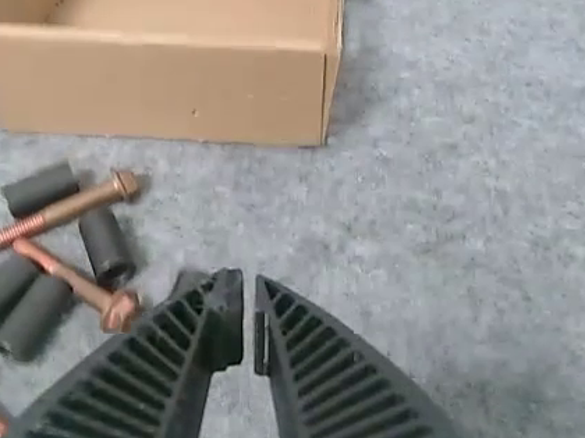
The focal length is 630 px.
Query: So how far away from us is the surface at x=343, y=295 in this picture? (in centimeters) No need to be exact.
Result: about 29 cm
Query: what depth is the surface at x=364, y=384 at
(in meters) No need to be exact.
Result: about 0.10 m
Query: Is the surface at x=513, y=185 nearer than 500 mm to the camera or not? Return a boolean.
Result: true
